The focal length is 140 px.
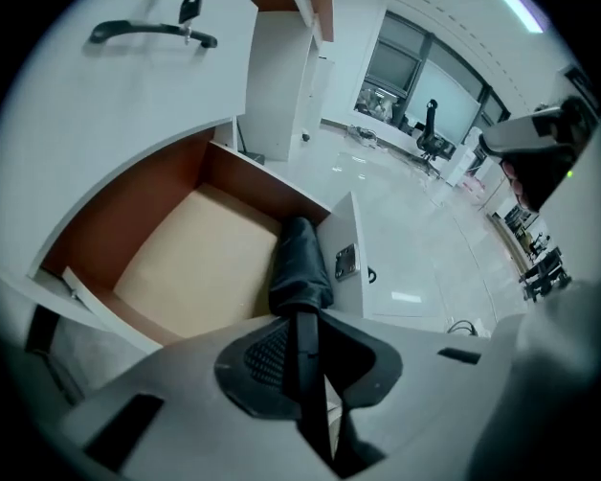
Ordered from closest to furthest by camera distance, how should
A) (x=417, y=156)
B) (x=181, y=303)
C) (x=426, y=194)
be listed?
(x=181, y=303) → (x=426, y=194) → (x=417, y=156)

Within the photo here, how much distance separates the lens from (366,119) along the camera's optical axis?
2.000 metres

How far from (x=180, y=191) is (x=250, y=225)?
154 millimetres

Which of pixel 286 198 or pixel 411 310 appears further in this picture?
pixel 411 310

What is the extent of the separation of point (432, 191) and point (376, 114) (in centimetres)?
212.4

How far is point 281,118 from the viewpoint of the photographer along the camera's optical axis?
0.569 meters

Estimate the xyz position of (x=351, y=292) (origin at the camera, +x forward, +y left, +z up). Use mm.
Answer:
(148, -56, -57)

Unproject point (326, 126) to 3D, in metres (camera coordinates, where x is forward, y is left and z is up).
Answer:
(2.045, -0.438, 1.908)

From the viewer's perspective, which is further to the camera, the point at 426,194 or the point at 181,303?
the point at 426,194

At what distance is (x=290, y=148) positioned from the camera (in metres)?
0.706

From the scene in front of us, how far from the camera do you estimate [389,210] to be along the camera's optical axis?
2.144 feet

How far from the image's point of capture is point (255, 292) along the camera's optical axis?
0.223 meters

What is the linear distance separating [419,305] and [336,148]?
1316mm

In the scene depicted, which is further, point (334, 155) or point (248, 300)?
point (334, 155)

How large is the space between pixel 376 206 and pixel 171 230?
75.5 cm

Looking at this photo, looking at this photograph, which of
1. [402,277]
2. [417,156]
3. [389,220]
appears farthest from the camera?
[417,156]

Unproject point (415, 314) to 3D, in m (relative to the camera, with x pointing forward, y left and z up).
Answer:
(0.329, -0.337, -0.218)

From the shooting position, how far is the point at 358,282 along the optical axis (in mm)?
147

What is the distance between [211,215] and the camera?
0.261 m

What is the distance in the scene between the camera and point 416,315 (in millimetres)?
327

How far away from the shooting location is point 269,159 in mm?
735

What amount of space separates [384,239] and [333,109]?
269.7 centimetres

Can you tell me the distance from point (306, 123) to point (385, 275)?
1.575 m
